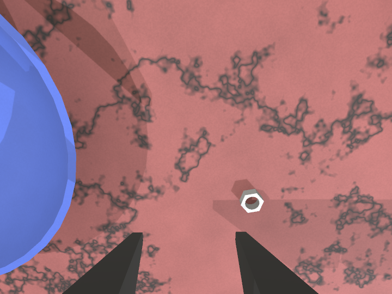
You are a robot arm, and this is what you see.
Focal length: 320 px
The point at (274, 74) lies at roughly 14.0cm from the camera.
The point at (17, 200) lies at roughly 15.0cm from the camera.
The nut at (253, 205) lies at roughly 15.8cm from the camera.
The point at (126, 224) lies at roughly 16.4cm from the camera.
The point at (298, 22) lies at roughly 13.3cm from the camera.
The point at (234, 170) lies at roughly 15.4cm from the camera.
